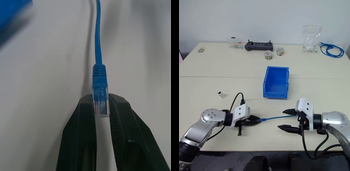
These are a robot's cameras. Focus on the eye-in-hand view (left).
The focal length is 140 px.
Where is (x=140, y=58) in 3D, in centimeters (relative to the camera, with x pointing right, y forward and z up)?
(6.9, 17.3, 3.4)

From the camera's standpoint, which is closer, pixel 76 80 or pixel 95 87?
pixel 95 87

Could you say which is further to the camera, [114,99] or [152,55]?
[152,55]

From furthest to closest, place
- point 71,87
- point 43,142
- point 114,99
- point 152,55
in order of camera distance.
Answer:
1. point 152,55
2. point 71,87
3. point 43,142
4. point 114,99

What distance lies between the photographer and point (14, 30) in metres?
0.17

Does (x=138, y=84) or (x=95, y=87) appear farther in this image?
(x=138, y=84)

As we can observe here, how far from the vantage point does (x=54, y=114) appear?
119mm

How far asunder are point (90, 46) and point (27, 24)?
0.280ft

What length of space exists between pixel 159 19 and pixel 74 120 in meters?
0.25

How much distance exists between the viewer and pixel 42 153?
0.10m

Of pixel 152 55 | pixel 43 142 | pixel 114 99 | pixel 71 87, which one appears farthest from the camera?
pixel 152 55

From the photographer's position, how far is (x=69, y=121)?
7.0cm

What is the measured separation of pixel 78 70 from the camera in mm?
149

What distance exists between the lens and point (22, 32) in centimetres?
17.0

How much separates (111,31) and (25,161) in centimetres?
18.0

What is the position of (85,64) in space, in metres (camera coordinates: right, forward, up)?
(0.000, 0.155, 0.023)

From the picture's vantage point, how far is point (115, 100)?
0.08 metres

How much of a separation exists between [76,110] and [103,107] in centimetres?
2.4

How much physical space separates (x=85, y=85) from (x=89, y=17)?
0.12 m

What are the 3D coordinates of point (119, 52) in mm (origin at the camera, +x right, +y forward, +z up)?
(42, 172, 40)

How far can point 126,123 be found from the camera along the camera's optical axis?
6.6 cm

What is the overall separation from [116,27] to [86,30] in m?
0.05

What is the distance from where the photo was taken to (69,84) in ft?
0.45
